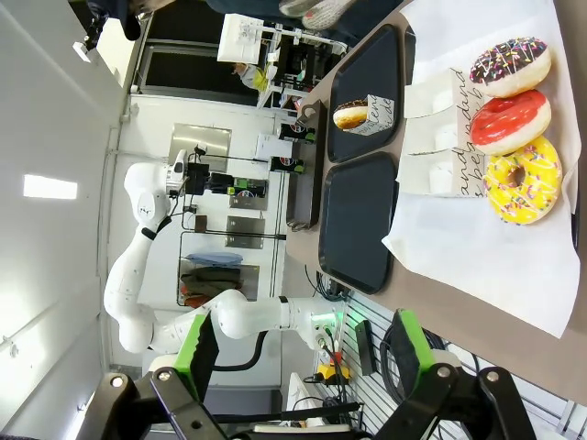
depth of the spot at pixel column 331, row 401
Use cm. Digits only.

100.5

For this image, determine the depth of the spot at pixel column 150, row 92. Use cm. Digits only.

373.7

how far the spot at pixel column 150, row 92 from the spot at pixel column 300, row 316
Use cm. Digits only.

379.1

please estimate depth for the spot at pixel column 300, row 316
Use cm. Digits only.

112.6

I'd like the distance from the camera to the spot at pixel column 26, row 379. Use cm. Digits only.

184.9

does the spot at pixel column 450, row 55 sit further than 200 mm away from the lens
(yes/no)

yes

